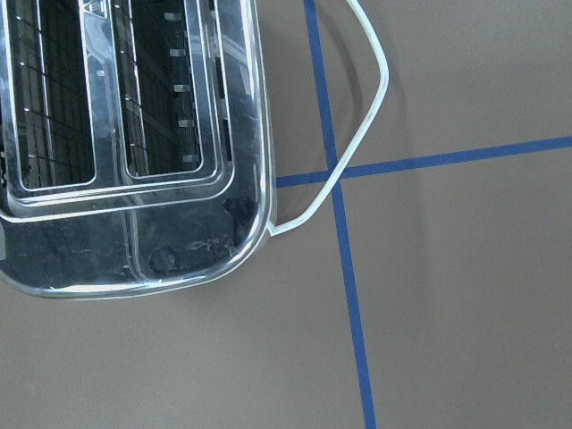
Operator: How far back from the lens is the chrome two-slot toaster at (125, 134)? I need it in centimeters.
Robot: It's roughly 20.7 centimetres from the lens.
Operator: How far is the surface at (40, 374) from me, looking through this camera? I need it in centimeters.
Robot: Approximately 38.7 centimetres.
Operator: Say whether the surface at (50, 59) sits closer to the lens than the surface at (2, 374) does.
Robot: Yes
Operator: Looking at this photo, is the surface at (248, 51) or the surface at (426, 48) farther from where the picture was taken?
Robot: The surface at (426, 48) sits farther back.
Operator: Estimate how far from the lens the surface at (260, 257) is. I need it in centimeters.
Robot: Around 38.8 centimetres.
